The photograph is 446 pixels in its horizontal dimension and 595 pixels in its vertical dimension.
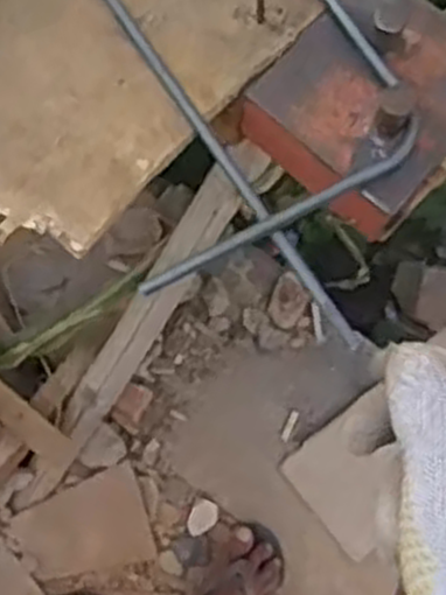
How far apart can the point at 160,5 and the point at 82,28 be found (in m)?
0.041

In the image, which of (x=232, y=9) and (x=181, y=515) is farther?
(x=181, y=515)

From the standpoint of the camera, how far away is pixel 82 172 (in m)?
0.439

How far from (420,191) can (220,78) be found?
0.110 meters

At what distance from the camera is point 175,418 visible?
1413 millimetres

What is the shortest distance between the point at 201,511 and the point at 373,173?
1.035 metres

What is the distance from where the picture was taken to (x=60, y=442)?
1327mm

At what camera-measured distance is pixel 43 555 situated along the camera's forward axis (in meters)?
1.376

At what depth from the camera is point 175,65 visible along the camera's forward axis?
449mm

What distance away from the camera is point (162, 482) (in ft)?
4.589

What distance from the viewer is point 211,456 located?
1405mm

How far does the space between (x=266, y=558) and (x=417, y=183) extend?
0.993 m

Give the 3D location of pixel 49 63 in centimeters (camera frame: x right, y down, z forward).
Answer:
(-8.6, -11.6, 45.0)

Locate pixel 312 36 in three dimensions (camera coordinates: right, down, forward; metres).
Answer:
(0.044, -0.127, 0.447)

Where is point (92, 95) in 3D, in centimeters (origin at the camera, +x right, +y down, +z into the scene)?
(-6.4, -9.9, 44.7)

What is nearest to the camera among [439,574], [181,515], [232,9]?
[439,574]

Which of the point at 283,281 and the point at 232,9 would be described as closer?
the point at 232,9

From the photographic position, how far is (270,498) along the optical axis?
139.3 centimetres

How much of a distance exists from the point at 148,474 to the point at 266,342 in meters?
0.256

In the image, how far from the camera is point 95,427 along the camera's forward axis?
4.524 ft

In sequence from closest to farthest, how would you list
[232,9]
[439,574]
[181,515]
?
[439,574], [232,9], [181,515]

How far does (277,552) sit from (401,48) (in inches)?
40.17
